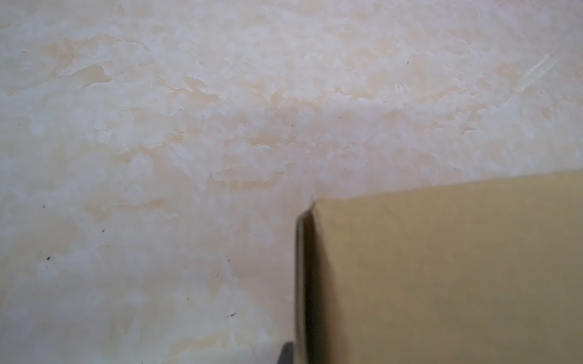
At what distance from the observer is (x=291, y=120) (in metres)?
0.356

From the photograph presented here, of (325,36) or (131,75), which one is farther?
(325,36)

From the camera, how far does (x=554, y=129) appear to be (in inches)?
15.78

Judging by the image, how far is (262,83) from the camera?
0.373 m

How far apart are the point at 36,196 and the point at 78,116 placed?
3.50 inches

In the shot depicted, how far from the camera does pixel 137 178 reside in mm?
308

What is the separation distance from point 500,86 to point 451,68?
0.252ft

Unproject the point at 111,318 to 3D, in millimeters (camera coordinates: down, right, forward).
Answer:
(111, -156, 256)

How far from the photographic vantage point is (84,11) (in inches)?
15.23

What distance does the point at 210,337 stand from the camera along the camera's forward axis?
25.8 centimetres

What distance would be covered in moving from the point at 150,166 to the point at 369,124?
0.257m

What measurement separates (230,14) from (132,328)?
37.4 cm

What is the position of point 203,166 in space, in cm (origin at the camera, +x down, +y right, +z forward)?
(-1.5, -9.5, 32.1)

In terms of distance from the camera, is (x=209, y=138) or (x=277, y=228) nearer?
(x=277, y=228)

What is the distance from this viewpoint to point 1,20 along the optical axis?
0.367 metres

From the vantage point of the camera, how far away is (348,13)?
44.2 cm

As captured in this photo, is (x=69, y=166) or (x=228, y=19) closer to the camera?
(x=69, y=166)
